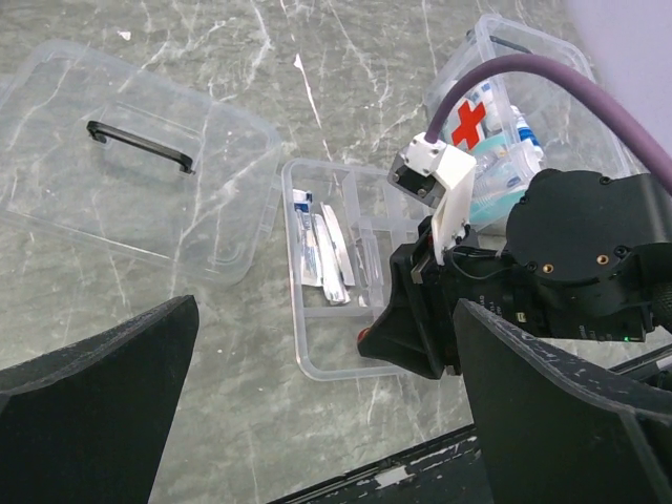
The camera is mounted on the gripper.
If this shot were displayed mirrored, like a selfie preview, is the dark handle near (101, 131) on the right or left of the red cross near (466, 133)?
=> Right.
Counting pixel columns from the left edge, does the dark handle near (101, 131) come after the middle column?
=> No.
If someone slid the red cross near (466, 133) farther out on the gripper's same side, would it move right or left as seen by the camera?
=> Right.
